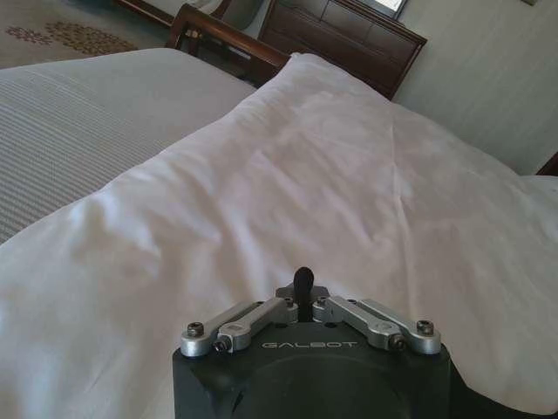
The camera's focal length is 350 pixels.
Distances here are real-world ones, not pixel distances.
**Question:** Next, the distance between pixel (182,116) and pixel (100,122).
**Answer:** 21 cm

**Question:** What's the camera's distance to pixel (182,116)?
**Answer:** 85 cm

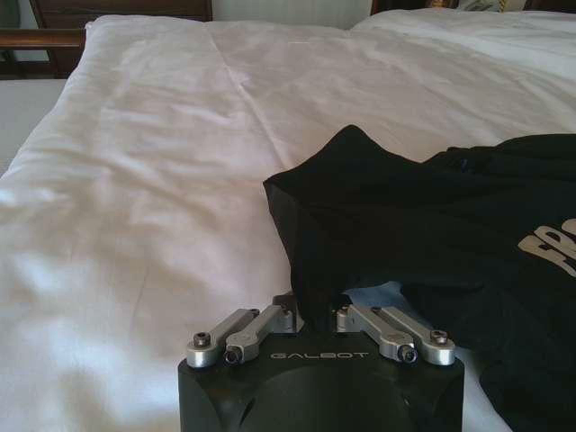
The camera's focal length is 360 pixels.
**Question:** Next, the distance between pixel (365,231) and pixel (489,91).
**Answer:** 60 cm

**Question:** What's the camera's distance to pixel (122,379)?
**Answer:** 19 cm

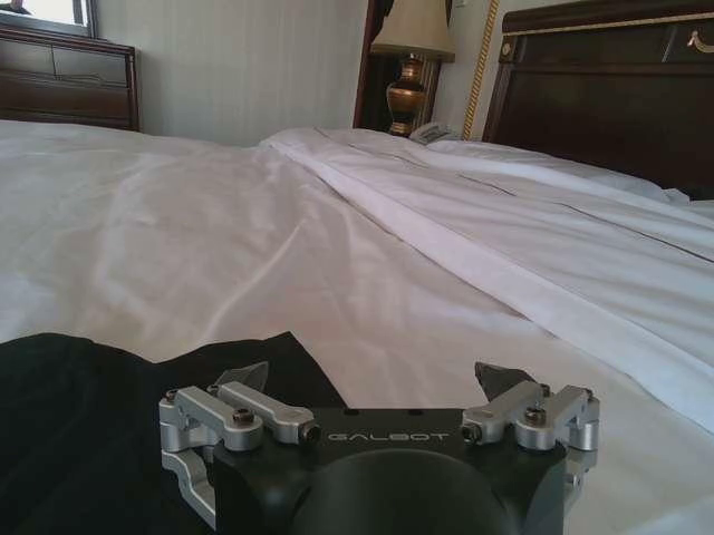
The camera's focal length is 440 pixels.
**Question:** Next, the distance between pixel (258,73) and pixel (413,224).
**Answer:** 296 cm

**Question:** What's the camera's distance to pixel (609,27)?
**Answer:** 141 cm

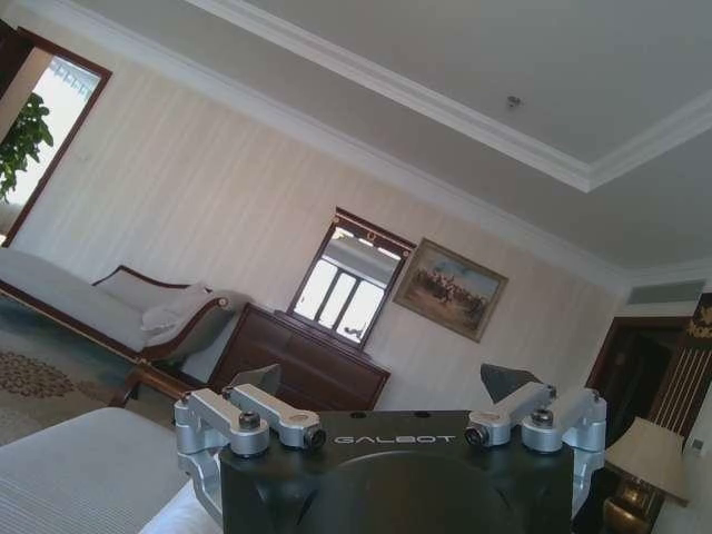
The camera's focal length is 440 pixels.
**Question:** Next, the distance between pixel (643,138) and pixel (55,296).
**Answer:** 368 cm

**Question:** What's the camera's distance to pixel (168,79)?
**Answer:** 384 cm

